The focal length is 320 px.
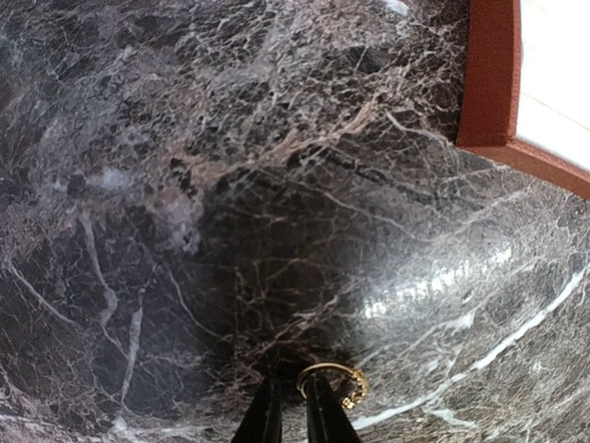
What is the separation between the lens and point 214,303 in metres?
0.089

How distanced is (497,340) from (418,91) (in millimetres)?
93

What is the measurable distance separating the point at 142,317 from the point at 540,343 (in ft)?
0.512

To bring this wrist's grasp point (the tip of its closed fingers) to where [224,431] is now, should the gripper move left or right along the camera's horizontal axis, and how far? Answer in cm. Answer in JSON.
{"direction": "left", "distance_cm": 2.6}

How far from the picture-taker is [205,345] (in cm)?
9.2

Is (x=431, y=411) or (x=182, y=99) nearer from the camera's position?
(x=182, y=99)

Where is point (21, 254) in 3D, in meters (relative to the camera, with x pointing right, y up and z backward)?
(-0.094, -0.011, -0.084)

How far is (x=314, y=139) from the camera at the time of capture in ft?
0.268

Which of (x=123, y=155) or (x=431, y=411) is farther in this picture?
(x=431, y=411)

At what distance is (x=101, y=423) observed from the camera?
0.323 feet

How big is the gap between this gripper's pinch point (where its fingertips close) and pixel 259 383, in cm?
1.2

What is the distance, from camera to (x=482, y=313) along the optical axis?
0.094 m

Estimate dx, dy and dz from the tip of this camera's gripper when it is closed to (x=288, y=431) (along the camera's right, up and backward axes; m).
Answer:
(-0.002, -0.023, -0.007)

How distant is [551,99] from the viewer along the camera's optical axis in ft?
0.203

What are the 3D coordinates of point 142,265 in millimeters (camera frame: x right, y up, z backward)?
(-43, -13, -86)

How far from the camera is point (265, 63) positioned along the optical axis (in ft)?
0.254

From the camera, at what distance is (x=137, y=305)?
0.291ft

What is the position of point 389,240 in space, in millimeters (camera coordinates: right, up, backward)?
(29, -5, -87)

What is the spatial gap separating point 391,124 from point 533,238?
6.8 cm

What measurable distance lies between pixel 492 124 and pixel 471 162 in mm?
21

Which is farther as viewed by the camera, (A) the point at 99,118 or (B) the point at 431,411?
(B) the point at 431,411

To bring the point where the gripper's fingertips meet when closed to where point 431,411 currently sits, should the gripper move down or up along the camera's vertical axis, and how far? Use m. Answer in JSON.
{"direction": "down", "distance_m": 0.021}

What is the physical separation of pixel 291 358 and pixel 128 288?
0.055 metres

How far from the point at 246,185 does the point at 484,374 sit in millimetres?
115

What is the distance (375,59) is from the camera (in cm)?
7.8
